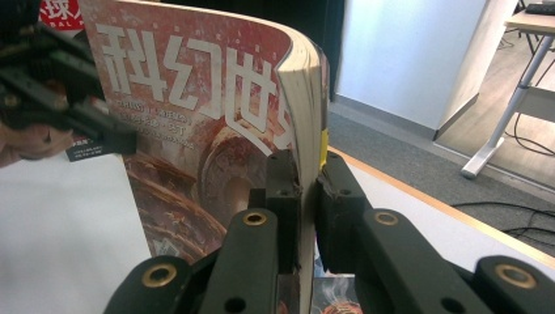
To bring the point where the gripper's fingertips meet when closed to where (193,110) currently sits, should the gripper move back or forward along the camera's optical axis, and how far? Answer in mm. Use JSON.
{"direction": "forward", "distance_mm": 44}

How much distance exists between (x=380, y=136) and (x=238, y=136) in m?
1.764

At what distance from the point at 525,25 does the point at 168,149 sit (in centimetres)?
145.4

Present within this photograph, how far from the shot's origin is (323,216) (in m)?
0.082

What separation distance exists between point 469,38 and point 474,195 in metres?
0.771

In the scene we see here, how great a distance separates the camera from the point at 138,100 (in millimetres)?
170

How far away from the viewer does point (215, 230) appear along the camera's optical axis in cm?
18.6

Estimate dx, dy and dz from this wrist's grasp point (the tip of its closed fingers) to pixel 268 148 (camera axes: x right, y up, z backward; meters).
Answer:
(-0.012, 0.012, -0.016)

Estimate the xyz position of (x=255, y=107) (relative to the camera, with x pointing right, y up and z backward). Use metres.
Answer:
(-0.009, 0.021, -0.123)

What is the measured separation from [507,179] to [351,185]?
70.98 inches

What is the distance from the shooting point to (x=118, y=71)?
16.4 cm

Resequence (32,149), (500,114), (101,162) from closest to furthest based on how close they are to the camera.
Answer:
1. (32,149)
2. (101,162)
3. (500,114)

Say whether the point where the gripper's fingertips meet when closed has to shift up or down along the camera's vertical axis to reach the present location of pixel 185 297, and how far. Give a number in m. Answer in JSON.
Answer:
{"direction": "down", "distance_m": 0.019}

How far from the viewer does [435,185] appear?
1419 millimetres

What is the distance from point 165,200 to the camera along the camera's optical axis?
0.679 ft

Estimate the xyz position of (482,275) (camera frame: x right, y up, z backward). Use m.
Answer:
(0.041, -0.023, -0.056)

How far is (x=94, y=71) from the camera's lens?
202mm

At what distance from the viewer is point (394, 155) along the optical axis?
1619 mm

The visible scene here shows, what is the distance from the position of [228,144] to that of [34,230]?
1.291 ft

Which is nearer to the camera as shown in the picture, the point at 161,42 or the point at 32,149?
the point at 161,42

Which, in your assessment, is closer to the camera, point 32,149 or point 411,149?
point 32,149

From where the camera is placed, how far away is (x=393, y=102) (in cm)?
181.2

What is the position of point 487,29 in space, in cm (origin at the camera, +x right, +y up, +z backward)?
(111.4, 67.6, -148.5)

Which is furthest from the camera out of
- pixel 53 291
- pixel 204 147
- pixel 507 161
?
pixel 507 161

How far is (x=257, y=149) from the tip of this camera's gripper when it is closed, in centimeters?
3.2

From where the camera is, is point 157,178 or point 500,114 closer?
point 157,178

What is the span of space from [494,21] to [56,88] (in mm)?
1957
